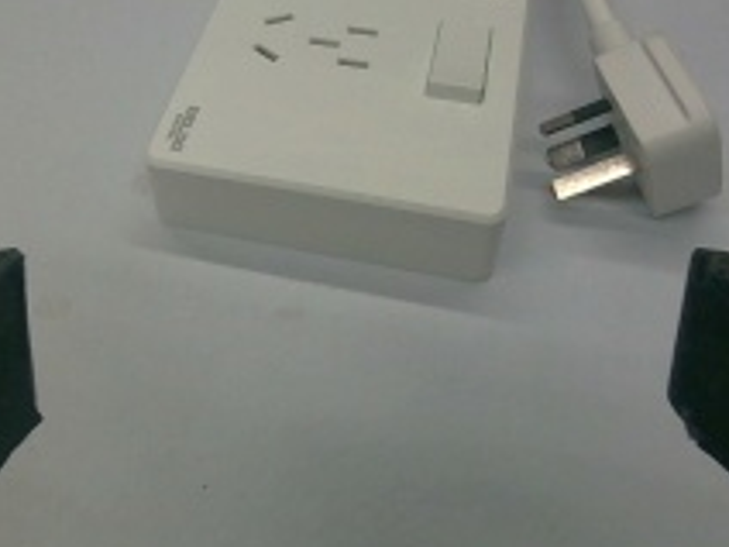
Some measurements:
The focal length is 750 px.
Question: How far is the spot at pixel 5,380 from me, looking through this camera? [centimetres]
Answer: About 8.2 cm

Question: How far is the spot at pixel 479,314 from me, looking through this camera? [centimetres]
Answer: About 18.1 cm

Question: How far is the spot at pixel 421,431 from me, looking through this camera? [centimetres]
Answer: About 16.5 cm

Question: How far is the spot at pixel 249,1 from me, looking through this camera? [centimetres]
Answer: About 20.4 cm

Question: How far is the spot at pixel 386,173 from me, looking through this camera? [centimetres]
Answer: About 17.2 cm

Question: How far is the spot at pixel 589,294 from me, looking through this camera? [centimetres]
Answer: About 18.6 cm

